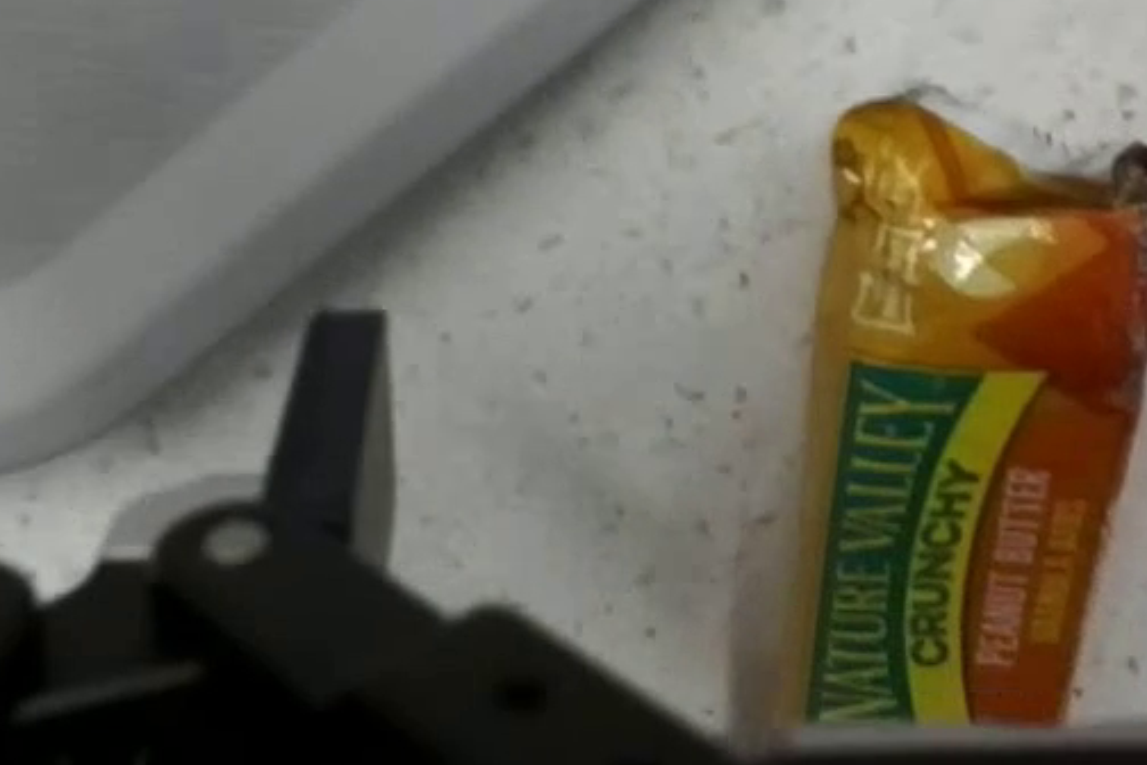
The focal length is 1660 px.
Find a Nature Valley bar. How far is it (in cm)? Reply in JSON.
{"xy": [963, 472], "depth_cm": 22.1}
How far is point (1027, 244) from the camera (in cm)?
20.8
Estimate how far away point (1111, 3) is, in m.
0.217
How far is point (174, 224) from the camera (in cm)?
22.1
